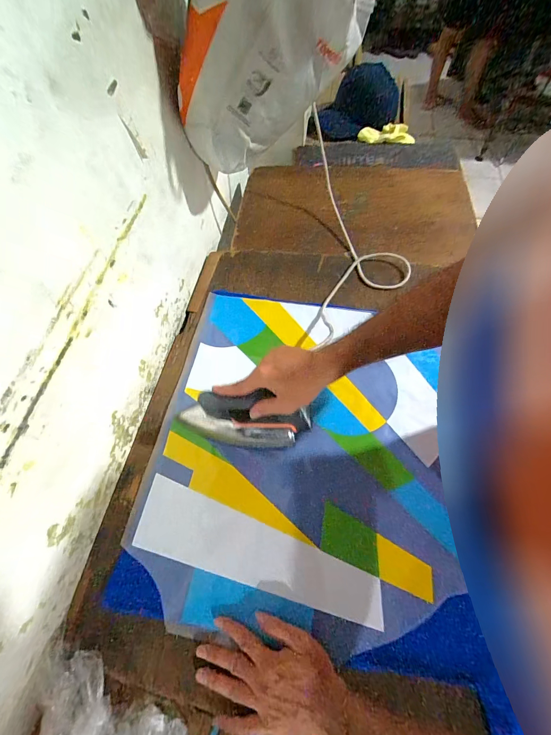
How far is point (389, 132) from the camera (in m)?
0.89
